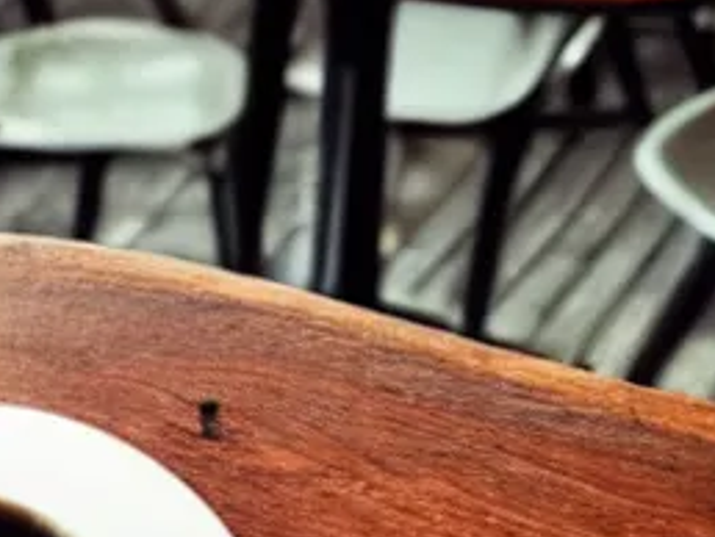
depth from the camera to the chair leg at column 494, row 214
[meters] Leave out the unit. 3.068
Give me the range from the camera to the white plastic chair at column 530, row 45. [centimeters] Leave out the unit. 293.5
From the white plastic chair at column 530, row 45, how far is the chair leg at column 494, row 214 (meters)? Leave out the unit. 0.247
